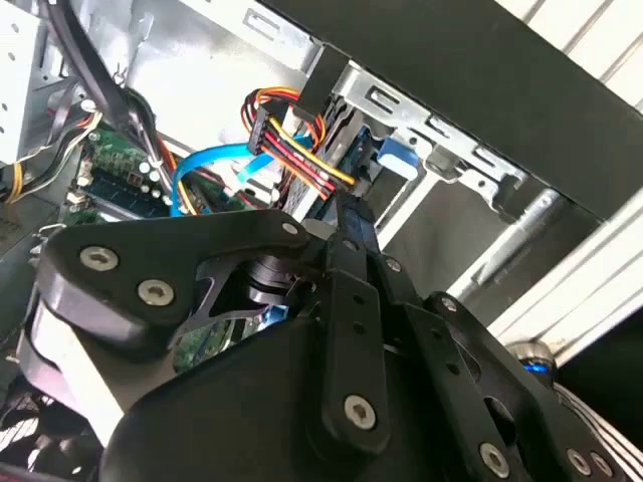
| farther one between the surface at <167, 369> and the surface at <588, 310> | The surface at <588, 310> |
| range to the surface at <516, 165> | 147 millimeters |
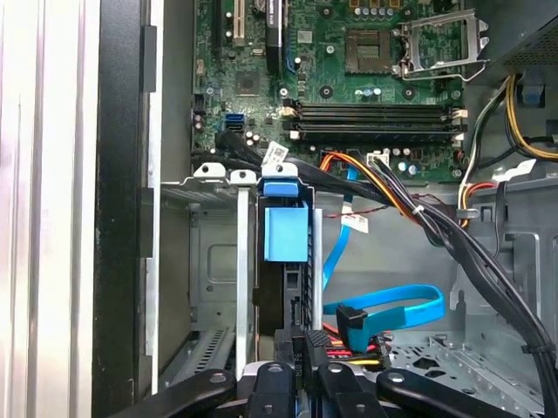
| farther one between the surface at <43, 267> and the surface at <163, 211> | The surface at <43, 267> |
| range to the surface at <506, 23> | 265 millimeters |
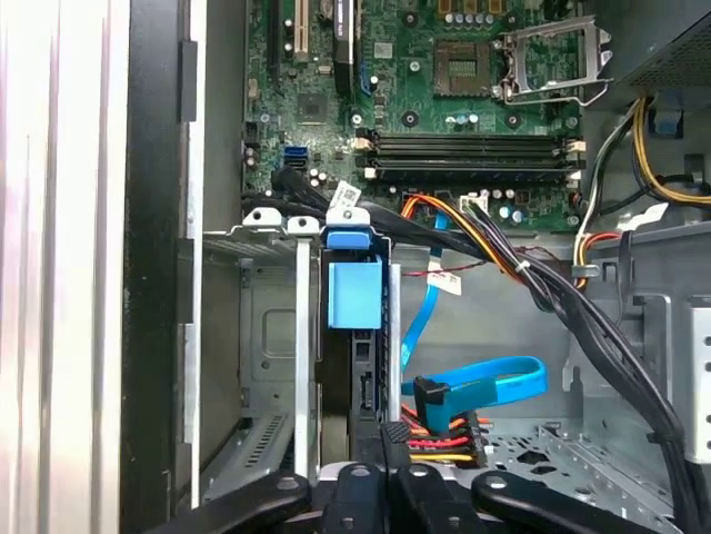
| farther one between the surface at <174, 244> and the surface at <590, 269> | The surface at <590, 269> |
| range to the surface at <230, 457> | 245 millimeters |
